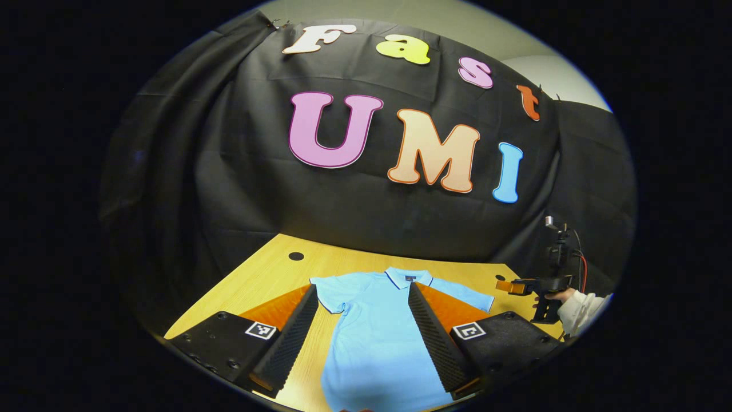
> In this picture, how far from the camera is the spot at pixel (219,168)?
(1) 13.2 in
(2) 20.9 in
(2) 20.9 in
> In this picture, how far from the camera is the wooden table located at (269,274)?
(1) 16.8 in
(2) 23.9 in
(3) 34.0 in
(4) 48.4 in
(1) 16.8 in
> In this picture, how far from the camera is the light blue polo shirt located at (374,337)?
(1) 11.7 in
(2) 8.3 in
(1) 11.7 in
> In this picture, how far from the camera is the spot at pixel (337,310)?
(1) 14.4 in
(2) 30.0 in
(1) 14.4 in
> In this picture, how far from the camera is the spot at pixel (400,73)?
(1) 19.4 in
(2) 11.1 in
(1) 19.4 in
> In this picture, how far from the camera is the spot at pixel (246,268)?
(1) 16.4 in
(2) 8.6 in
(1) 16.4 in
